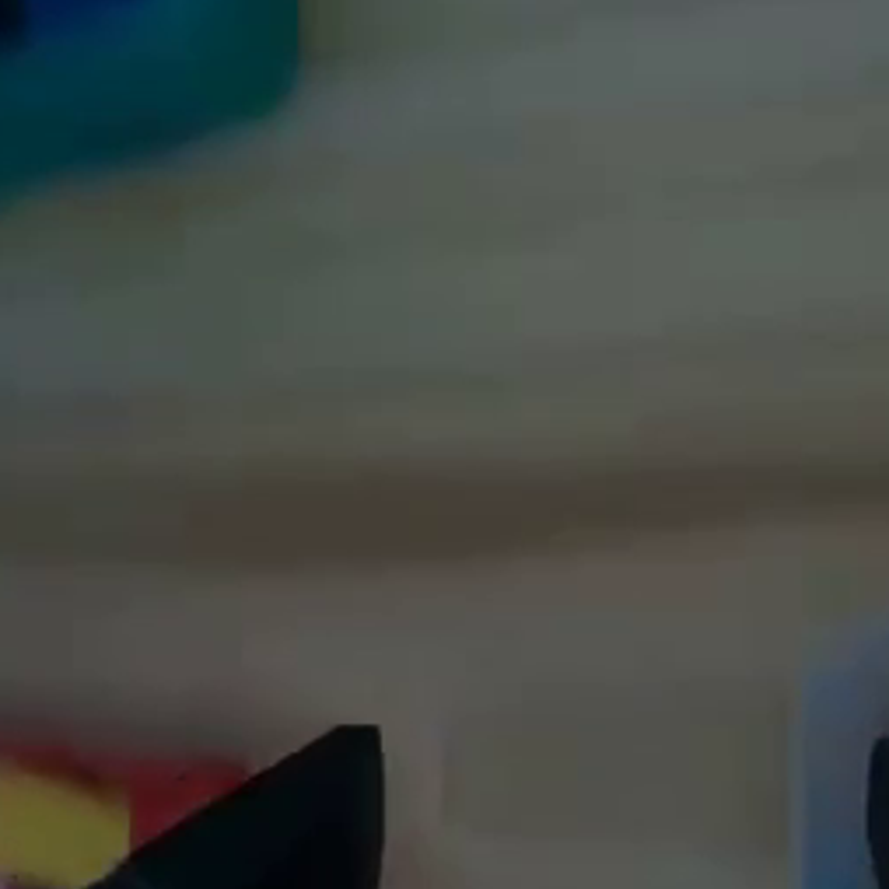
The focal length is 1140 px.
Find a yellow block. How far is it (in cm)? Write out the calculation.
Position in the image: (36, 831)
Edges: (22, 879), (53, 782)
Apparent size = sqrt((53 - 22)**2 + (879 - 782)**2) = 102 px
Physical size ~ 2.5 cm
Depth = focal length * physical size / apparent size = 1140 * 2.5 / 102 = 27.9 cm
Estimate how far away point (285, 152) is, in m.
0.32
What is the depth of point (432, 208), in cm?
30.4
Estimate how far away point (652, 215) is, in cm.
28.0
